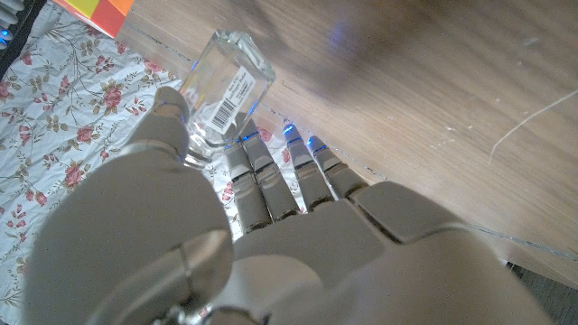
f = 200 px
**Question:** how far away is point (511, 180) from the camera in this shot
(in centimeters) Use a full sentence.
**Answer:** Relative to the camera, point (511, 180) sits at a depth of 15.3 cm.

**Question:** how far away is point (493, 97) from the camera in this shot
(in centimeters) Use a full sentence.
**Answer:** Relative to the camera, point (493, 97) sits at a depth of 9.8 cm.

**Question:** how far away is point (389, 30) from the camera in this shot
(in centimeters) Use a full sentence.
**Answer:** Relative to the camera, point (389, 30) sits at a depth of 9.4 cm.

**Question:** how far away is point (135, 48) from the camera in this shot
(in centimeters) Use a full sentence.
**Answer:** Relative to the camera, point (135, 48) sits at a depth of 52.0 cm.

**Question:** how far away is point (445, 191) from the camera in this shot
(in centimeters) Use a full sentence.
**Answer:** Relative to the camera, point (445, 191) sits at a depth of 25.4 cm.

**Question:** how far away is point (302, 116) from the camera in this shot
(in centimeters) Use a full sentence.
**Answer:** Relative to the camera, point (302, 116) sits at a depth of 28.6 cm.

